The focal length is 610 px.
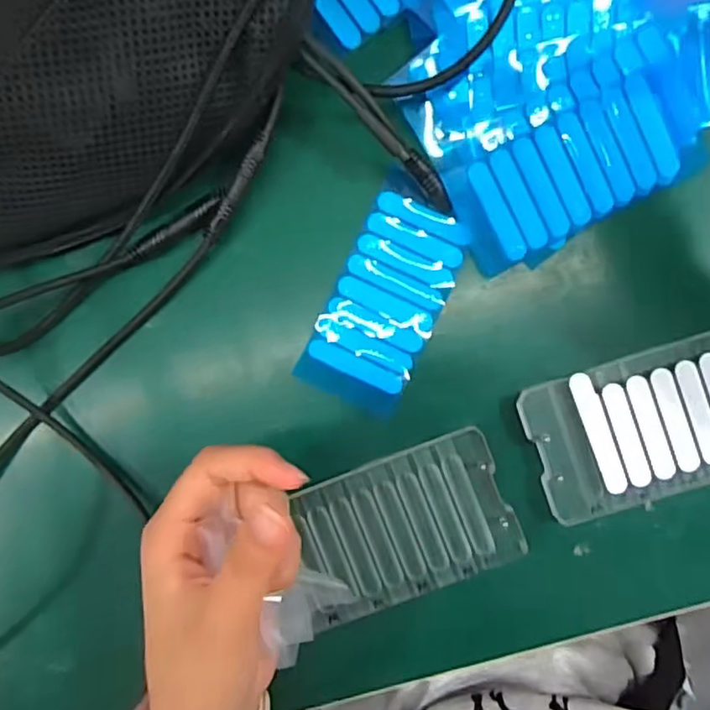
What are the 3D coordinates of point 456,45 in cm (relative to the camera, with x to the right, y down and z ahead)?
(5.0, -15.2, 30.1)

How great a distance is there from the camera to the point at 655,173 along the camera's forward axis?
11.87 inches

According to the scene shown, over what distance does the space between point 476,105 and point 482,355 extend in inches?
4.88

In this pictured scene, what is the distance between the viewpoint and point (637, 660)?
39.8 cm

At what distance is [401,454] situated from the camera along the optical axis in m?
0.306

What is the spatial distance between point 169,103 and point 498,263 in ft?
0.567

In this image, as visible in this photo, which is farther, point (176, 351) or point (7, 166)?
point (176, 351)

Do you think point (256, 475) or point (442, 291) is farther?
point (442, 291)

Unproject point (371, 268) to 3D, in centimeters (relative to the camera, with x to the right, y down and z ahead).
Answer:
(0.8, -4.5, 31.7)

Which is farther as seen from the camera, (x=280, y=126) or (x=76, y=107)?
(x=280, y=126)

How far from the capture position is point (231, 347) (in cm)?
32.9

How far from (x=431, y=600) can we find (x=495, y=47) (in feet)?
0.924

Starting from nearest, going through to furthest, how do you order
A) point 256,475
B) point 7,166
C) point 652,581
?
point 256,475 → point 7,166 → point 652,581

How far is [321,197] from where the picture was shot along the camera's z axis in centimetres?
31.8

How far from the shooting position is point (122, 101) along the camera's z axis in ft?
0.870

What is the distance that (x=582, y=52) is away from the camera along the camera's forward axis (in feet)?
0.963

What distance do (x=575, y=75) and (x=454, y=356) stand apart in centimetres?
14.8

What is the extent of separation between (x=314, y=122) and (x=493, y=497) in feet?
0.683

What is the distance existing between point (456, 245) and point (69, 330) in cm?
20.9

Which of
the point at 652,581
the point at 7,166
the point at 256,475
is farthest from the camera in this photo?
the point at 652,581

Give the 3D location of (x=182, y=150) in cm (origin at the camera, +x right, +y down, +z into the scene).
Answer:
(-8.1, -9.6, 28.7)

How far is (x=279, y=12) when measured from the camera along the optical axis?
0.265 m

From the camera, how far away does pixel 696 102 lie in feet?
0.976
